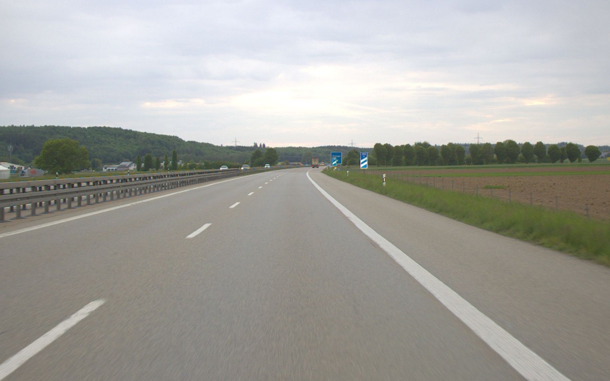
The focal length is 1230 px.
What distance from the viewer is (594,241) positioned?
70.0 feet

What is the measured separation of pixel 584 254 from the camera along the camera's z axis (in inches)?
823

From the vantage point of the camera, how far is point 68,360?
31.3 feet

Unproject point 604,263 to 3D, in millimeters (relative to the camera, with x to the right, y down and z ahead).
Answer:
(4683, 1141, 19278)

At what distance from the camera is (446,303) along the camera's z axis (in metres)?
13.5

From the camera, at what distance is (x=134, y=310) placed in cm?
1273

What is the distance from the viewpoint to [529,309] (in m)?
13.1

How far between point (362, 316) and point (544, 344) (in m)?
2.33

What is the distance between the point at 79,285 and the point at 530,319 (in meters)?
5.84

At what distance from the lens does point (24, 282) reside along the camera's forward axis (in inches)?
609

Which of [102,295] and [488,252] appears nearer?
[102,295]

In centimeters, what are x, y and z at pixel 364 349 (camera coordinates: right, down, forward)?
(49, 131, 1021)

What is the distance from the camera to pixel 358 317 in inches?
481

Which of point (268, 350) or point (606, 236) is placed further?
point (606, 236)

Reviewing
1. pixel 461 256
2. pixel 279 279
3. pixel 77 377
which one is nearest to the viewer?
pixel 77 377

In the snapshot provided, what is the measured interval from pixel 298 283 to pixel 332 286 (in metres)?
0.48

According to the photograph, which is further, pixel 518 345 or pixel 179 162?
pixel 179 162

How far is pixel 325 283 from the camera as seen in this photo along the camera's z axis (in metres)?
15.6

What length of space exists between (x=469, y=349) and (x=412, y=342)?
651 millimetres

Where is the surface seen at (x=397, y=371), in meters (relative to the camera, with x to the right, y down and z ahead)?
(0.69, 1.33, 9.11)

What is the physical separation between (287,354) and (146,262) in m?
9.24

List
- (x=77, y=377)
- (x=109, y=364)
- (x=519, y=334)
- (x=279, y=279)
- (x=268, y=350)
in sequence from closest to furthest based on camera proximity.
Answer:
1. (x=77, y=377)
2. (x=109, y=364)
3. (x=268, y=350)
4. (x=519, y=334)
5. (x=279, y=279)

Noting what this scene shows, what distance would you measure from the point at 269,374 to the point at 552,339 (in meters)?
3.01
